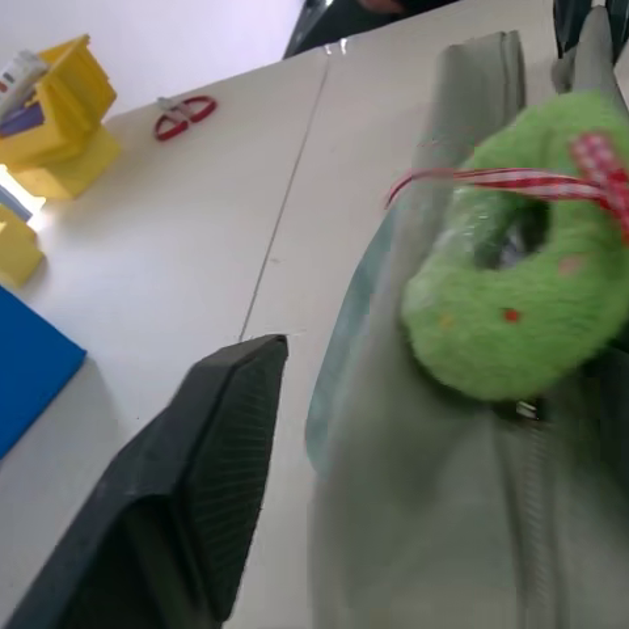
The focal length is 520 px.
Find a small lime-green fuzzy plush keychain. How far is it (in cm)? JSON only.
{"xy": [497, 333], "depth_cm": 9.1}
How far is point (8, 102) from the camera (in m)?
0.575
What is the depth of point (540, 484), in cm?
9.7
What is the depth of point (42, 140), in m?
0.578
